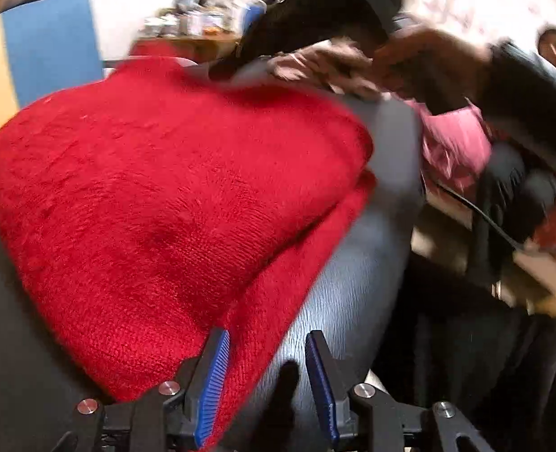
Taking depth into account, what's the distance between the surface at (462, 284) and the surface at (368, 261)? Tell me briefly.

183 mm

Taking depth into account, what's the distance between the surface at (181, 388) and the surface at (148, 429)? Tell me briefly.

20 mm

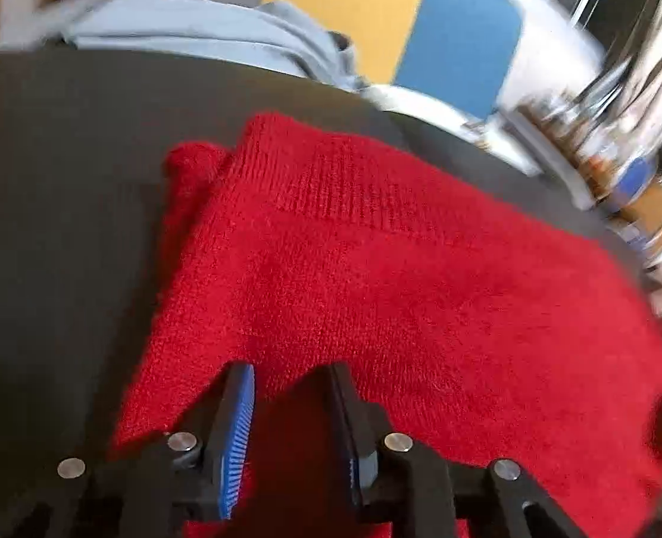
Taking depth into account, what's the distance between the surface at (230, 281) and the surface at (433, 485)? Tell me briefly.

93 mm

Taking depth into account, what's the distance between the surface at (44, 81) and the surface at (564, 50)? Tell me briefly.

1804 mm

